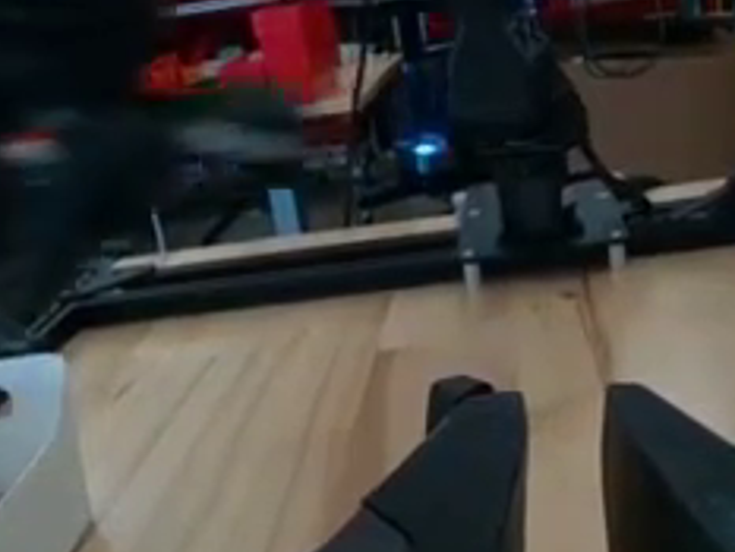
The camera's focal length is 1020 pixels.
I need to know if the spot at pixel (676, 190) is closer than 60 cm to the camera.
nope
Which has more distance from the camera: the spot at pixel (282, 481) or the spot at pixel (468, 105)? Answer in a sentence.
Comparing the spot at pixel (282, 481) and the spot at pixel (468, 105), the more distant object is the spot at pixel (468, 105).
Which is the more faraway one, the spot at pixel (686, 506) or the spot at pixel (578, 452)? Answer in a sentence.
Comparing the spot at pixel (578, 452) and the spot at pixel (686, 506), the more distant object is the spot at pixel (578, 452).
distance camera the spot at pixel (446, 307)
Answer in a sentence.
The depth at the spot at pixel (446, 307) is 73.3 cm.
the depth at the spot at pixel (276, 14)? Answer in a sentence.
The estimated depth of the spot at pixel (276, 14) from the camera is 217.2 cm.
